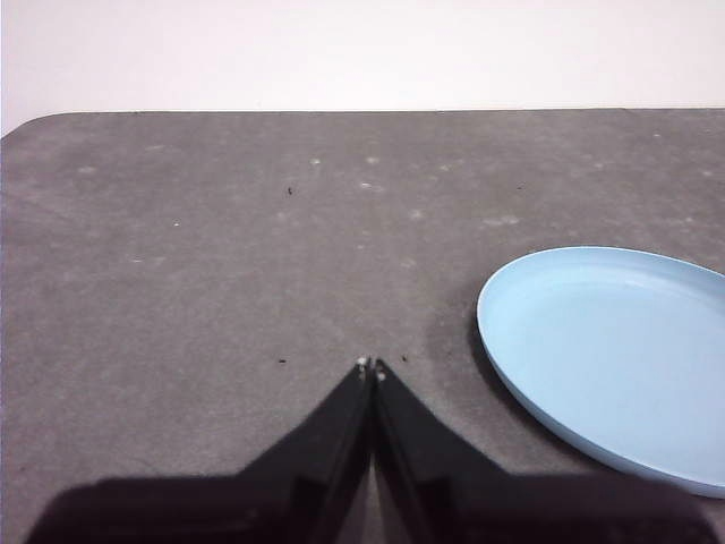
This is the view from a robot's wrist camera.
Q: Less than 200 mm from the camera: is that where the plate @ (617, 353) is?
A: No.
Q: Checking: how far is the plate @ (617, 353) from pixel (165, 314)?
A: About 285 mm.
Q: From where this photo was taken, how far away is pixel (7, 270)?
A: About 374 mm.
